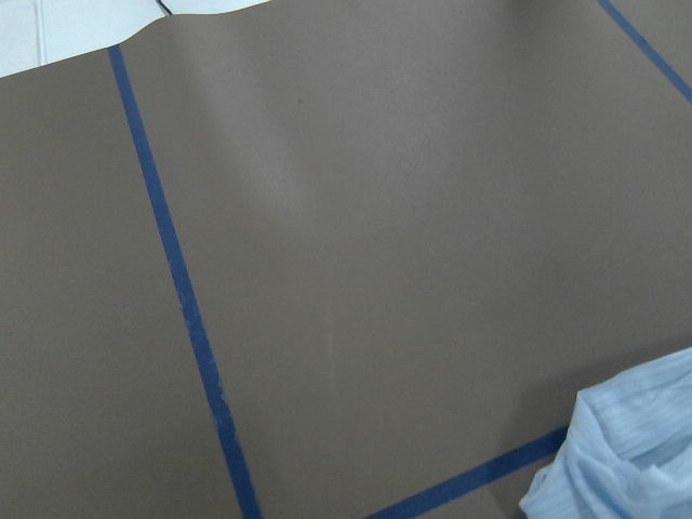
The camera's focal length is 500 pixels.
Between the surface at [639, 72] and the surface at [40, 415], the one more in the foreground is the surface at [40, 415].
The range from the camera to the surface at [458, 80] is 0.391 m.
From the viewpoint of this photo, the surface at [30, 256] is 0.332 m away.
